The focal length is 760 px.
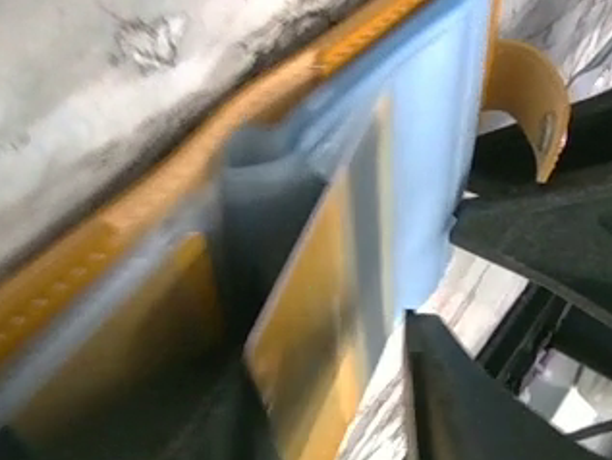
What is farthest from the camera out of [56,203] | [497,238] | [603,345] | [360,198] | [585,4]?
[603,345]

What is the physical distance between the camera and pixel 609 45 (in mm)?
280

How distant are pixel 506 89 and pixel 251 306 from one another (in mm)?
94

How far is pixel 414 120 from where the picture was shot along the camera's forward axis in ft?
0.473

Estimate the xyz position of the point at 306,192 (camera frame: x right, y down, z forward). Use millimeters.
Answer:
(0, -6, 119)

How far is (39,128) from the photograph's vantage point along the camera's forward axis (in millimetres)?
91

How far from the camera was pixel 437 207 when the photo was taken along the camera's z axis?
0.580 ft

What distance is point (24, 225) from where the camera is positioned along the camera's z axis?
0.315 ft

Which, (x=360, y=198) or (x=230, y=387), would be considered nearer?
(x=230, y=387)

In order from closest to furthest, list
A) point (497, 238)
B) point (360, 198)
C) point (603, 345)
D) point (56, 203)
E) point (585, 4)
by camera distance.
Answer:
point (56, 203), point (360, 198), point (497, 238), point (585, 4), point (603, 345)

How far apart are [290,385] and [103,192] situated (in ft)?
0.152

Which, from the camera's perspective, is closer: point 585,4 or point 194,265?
point 194,265

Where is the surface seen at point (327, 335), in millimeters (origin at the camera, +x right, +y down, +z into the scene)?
(4, 19, 137)

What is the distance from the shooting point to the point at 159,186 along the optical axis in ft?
0.348

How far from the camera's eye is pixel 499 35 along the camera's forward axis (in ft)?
0.632

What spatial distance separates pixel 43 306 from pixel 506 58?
5.12 inches

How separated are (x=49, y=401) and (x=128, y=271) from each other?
0.019m

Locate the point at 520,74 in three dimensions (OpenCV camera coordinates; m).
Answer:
(0.053, -0.038, 0.183)

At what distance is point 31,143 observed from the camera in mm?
91

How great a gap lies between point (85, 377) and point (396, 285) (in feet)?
0.284

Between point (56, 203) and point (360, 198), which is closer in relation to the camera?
point (56, 203)

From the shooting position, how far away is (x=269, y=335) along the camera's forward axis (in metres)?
0.113

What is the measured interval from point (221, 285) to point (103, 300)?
27 millimetres
